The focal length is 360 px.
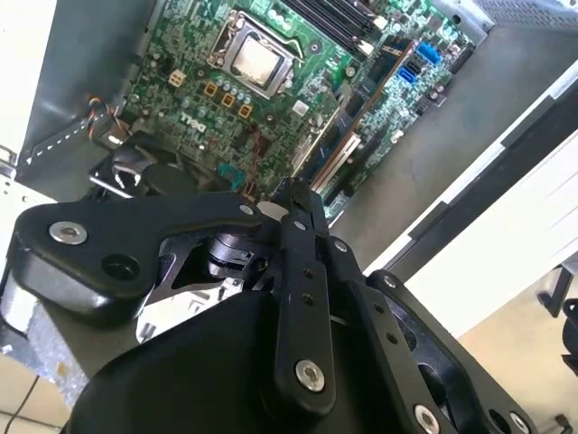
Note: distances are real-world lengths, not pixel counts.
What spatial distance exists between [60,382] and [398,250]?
215 mm

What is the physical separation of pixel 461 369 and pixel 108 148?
0.305 meters

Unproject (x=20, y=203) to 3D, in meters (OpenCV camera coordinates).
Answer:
(-0.169, -0.008, 0.223)

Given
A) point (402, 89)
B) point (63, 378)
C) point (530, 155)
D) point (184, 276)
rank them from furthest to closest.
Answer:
point (402, 89)
point (530, 155)
point (184, 276)
point (63, 378)

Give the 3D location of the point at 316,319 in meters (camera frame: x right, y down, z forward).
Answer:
(0.006, 0.022, 0.077)

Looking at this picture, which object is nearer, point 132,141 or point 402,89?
point 132,141

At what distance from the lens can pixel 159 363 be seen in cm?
5.9

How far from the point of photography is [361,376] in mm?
76

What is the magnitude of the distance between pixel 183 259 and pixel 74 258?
0.033 m

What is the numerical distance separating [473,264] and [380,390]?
0.448m

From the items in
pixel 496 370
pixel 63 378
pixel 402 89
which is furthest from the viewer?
pixel 496 370

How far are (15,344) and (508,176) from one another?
9.22 inches

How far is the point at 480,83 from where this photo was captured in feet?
0.939

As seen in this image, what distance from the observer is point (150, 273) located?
0.071m

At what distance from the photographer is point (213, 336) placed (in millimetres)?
70

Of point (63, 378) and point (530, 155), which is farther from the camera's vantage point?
point (530, 155)

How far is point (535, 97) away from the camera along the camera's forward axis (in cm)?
22.5

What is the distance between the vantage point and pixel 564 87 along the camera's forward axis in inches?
7.29

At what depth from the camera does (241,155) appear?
0.373 metres

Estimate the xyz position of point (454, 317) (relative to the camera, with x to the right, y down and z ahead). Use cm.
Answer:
(23.9, 14.6, 50.9)

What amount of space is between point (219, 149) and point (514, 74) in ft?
0.862

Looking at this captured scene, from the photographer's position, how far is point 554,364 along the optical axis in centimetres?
194.5

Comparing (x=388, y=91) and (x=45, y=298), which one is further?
(x=388, y=91)
